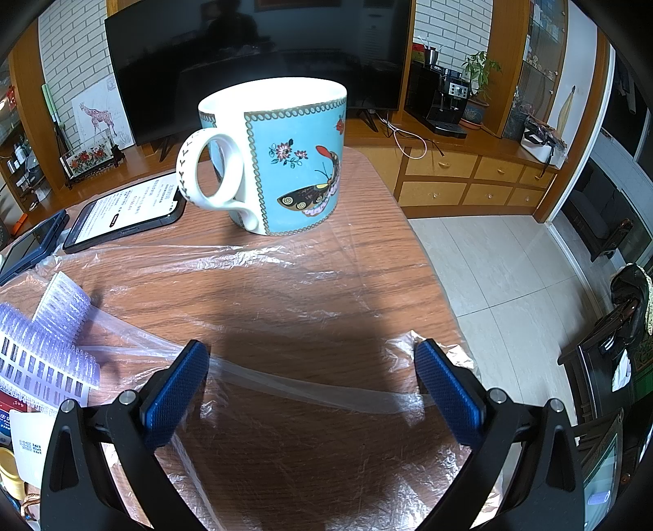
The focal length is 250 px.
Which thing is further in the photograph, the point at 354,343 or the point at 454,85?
the point at 454,85

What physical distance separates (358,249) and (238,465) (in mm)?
132

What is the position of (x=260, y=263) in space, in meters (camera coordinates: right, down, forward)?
(-0.031, -0.007, 0.143)

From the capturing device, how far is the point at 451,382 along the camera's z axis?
2.91 inches

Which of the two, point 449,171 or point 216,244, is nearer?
point 216,244

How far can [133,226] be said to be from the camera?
15.8 cm

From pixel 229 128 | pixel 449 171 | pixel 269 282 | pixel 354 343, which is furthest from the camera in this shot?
pixel 449 171

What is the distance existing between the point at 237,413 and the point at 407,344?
86mm

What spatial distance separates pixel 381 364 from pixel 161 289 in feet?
0.429

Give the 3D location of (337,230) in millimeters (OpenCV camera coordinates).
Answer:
(15, -28, 158)

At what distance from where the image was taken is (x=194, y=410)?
9.5 centimetres

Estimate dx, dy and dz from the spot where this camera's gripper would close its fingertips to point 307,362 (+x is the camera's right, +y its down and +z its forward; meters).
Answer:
(-0.004, 0.004, -0.019)

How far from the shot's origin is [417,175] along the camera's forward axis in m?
1.093

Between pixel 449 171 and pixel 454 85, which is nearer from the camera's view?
pixel 454 85

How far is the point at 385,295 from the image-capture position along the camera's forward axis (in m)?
0.131

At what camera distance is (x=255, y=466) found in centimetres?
8.2

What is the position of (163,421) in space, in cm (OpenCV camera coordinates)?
(-5.0, 4.9, 6.2)

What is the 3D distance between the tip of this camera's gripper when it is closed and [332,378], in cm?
2.6

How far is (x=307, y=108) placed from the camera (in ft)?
0.314

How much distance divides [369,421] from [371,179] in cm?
17.6

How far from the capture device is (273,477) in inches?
3.13

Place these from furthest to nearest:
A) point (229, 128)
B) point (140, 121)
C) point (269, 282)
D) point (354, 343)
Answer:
point (140, 121), point (269, 282), point (354, 343), point (229, 128)

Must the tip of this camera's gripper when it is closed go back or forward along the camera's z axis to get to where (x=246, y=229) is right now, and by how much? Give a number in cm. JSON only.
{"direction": "forward", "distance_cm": 3.0}

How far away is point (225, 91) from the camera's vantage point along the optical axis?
12.1cm

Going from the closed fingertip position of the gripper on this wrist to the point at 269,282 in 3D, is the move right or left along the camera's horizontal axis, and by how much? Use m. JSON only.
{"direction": "left", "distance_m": 0.025}

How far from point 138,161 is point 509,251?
2.104 m

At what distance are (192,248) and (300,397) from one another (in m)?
0.114
